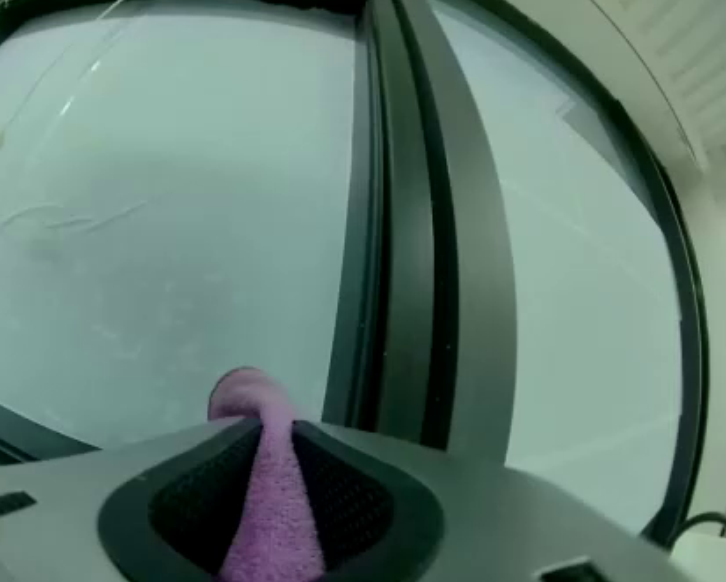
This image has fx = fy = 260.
I need to know: is point [150, 271] over 30 cm from the camera? Answer yes or no. no
For the log: distance between point [134, 398] and point [326, 201] (centimeters)? The actual distance between point [134, 398] and point [326, 201] is close to 24.8 cm.
Depth reading at point [326, 201] (centimeters)? The distance between the lens and point [326, 201] is 25.0 cm.
Camera-to-point [243, 146] range (centimeters)? The camera depth at point [243, 146] is 23.2 cm.
Does point [211, 174] fall at a range of less than 8.6 cm from the camera? Answer yes or no. no
